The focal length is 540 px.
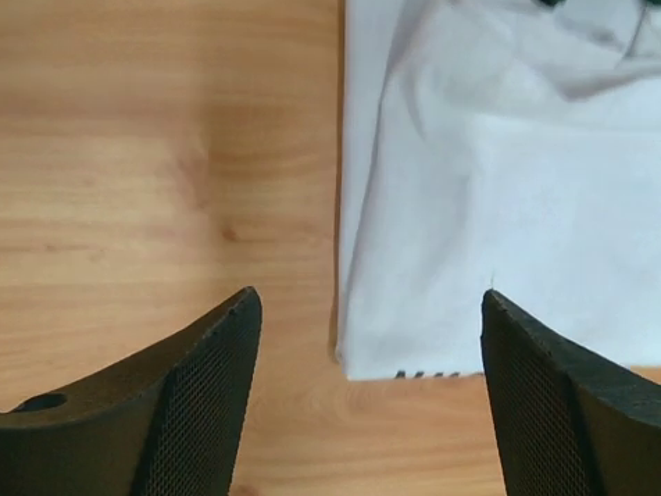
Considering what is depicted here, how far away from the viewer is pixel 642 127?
0.927 feet

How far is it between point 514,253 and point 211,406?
0.703ft

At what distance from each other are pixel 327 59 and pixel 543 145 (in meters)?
0.122

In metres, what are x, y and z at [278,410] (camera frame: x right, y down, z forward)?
(-0.026, 0.084, 0.286)

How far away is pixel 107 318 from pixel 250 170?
0.095m

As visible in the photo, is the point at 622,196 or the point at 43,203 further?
the point at 622,196

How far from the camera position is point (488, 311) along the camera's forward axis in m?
0.138

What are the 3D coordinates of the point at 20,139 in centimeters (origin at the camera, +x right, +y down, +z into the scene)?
(-12.9, -4.5, 23.4)

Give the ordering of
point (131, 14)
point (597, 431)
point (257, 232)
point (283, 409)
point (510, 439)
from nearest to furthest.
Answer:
point (597, 431), point (510, 439), point (131, 14), point (257, 232), point (283, 409)

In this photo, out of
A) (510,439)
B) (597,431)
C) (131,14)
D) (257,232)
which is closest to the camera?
(597,431)

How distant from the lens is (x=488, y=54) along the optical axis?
0.260 metres

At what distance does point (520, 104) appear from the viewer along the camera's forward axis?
26.8 cm

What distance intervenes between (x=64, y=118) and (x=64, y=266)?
6.4 centimetres

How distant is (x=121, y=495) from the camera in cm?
7.2

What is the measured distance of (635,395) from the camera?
0.255 ft

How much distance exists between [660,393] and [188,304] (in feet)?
0.717

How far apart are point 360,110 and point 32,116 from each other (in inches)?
5.52

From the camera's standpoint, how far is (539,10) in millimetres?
257

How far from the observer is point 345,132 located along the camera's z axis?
256mm

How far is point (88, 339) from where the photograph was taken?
25.9 centimetres

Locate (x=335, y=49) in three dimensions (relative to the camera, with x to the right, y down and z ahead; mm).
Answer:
(2, -92, 248)

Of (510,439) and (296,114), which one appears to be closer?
(510,439)

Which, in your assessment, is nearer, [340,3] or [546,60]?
[340,3]
